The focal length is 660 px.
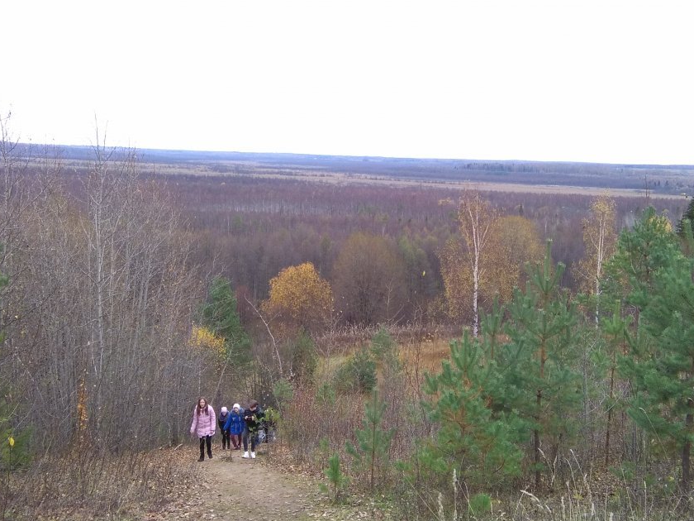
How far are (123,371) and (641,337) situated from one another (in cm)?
1239

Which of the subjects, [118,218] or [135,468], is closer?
[135,468]

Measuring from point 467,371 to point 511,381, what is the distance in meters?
0.92

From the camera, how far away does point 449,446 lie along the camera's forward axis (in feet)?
25.3

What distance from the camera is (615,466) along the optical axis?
8.68m

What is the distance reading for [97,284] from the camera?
56.3 ft

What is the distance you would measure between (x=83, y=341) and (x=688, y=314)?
15.3m

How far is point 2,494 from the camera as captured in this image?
28.4 feet

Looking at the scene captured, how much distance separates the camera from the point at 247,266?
198 feet

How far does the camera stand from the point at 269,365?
27018 mm

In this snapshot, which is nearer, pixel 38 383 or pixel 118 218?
pixel 38 383

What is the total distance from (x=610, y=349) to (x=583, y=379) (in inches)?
44.8

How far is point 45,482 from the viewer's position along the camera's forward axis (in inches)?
368

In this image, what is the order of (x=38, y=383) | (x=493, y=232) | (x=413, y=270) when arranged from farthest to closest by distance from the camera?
(x=413, y=270) > (x=493, y=232) > (x=38, y=383)

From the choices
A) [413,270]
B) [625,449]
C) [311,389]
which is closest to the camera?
[625,449]

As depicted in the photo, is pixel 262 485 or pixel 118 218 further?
pixel 118 218

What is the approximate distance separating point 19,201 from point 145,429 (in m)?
7.04

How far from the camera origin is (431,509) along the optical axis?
7912 mm

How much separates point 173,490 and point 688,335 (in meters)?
7.76

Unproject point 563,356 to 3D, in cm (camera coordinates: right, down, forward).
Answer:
(283, 124, 857)

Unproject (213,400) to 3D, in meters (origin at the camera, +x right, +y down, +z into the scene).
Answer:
(-4.84, 5.10, 24.30)

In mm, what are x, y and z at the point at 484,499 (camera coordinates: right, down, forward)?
(1400, 2423, 6713)

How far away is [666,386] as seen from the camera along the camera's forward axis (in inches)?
278
